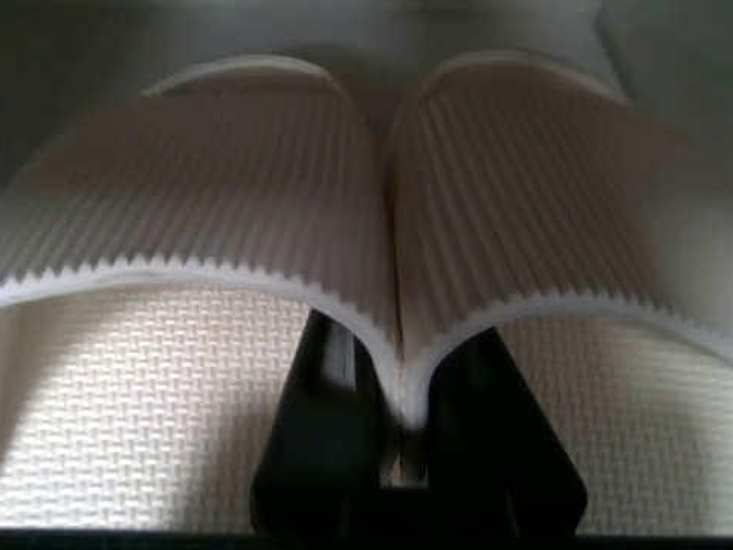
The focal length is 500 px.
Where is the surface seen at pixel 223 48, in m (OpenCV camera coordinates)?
(-0.072, -0.115, 0.250)

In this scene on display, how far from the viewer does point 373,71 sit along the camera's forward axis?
0.822 ft

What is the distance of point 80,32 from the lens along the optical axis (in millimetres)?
241

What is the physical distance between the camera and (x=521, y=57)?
0.175 m

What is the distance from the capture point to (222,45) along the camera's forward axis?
251mm

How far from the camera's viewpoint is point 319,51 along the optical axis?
25.4 centimetres

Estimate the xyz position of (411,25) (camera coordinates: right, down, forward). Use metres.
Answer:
(0.024, -0.134, 0.269)

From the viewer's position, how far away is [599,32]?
0.267 meters

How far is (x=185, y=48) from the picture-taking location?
0.247 meters

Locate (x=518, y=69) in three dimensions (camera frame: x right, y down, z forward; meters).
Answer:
(0.051, -0.069, 0.168)

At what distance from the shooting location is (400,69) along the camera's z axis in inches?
9.94

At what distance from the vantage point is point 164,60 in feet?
0.789

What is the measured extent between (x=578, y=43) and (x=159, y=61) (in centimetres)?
21.6
